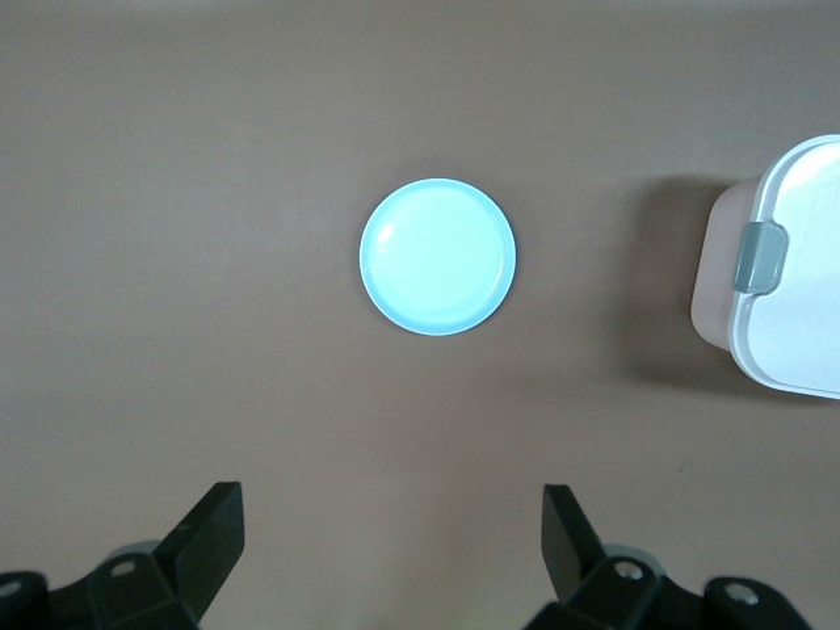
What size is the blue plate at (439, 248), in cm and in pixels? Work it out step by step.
Real size ~ 18.5 cm
Edges: (437, 179), (437, 335)
Size in the image = 335 - 179 = 156 px
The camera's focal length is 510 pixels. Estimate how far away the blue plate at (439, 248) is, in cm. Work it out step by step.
Distance = focal length * real size / size in the image = 510 * 18.5 / 156 = 60.5 cm
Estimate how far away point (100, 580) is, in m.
0.101
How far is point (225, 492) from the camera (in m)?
0.142
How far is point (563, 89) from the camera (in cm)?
59.5
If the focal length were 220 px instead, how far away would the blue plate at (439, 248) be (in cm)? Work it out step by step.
Distance = focal length * real size / size in the image = 220 * 18.5 / 156 = 26.1 cm
